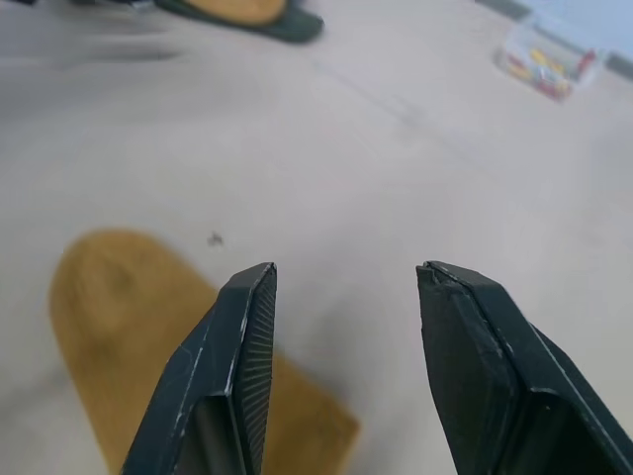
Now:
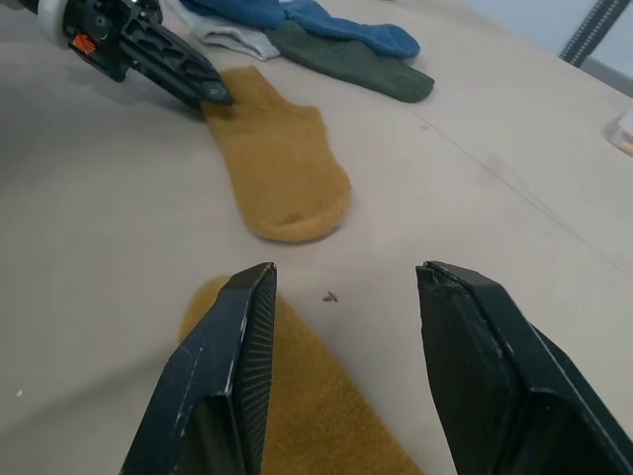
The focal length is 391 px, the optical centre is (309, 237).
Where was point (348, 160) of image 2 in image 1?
[234, 106]
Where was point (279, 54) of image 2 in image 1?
[154, 5]
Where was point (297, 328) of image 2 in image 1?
[179, 270]
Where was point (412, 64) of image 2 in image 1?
[301, 4]
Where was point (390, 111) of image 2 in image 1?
[278, 54]
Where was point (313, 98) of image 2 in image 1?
[195, 48]
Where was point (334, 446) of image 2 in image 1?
hidden
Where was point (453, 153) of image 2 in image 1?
[344, 89]
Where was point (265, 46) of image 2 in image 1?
out of view
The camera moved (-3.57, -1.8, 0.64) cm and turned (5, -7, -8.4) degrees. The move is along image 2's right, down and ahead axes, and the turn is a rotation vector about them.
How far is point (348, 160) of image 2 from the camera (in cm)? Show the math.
In image 1: (234, 106)
Lens distortion: small
With the camera's turn undone = (234, 106) rotated by (-5, 7, 8.4) degrees = (300, 139)
Parallax in x = 300 - 348 = -48 px
Pixels from centre = 300 - 309 = -9 px
Depth = (focal length · move right - pixels from centre · move ahead) / parallax = (391 · (-3.57) - (-9) · 0.64) / (-48) = (-1395.87 - (-5.76)) / (-48) = -1390.11 / (-48) = 29.0 cm
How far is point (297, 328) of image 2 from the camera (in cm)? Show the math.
In image 1: (179, 270)
Lens distortion: small
With the camera's turn undone = (179, 270) rotated by (-5, 7, 8.4) degrees = (223, 287)
Parallax in x = 223 - 297 = -74 px
Pixels from centre = 223 - 309 = -86 px
Depth = (focal length · move right - pixels from centre · move ahead) / parallax = (391 · (-3.57) - (-86) · 0.64) / (-74) = (-1395.87 - (-55.04)) / (-74) = -1340.83 / (-74) = 18.1 cm
